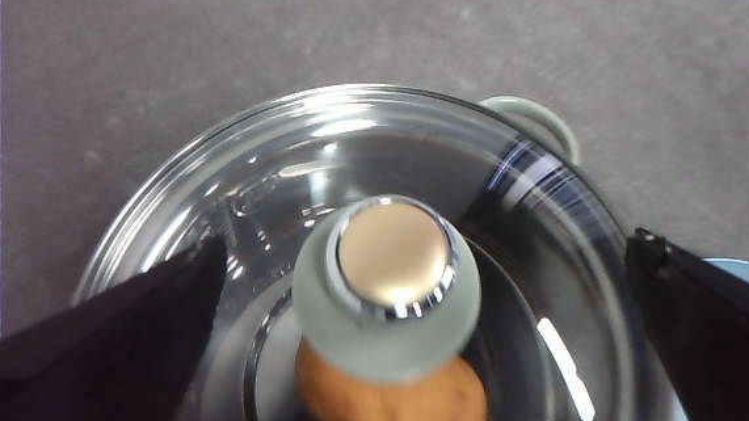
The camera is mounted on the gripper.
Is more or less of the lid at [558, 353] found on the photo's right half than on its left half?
more

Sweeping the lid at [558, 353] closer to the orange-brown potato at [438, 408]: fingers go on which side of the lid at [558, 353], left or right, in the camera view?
right

